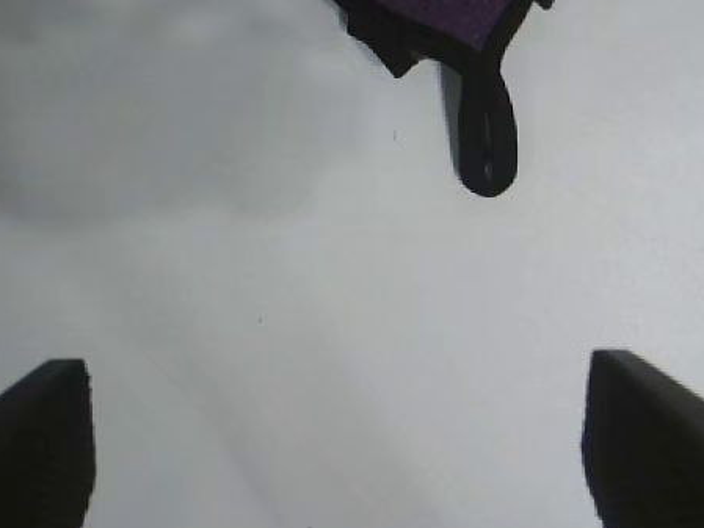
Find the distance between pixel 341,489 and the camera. About 28.5 centimetres
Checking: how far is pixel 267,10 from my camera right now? About 24.3 centimetres
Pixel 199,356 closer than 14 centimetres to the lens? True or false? False
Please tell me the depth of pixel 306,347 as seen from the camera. About 27.2 centimetres
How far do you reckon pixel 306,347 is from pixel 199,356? About 3.7 centimetres
